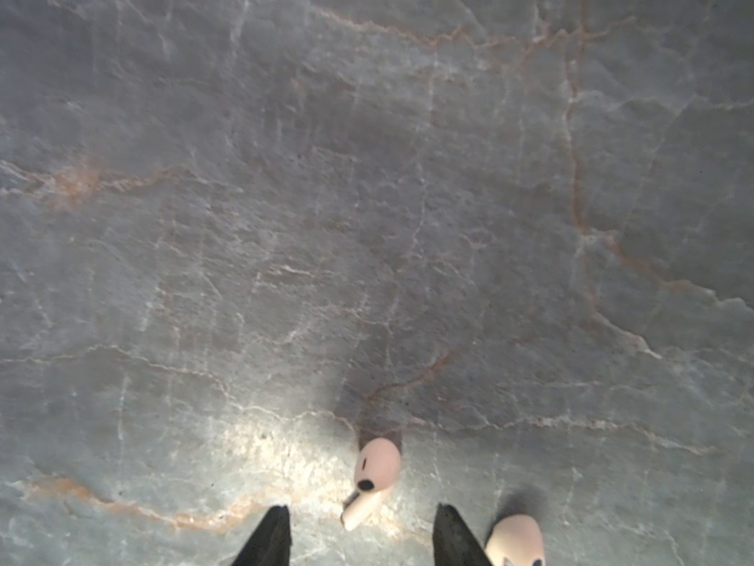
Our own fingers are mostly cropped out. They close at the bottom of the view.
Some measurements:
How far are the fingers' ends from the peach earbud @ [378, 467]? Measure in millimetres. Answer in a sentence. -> The gap is 23 mm.
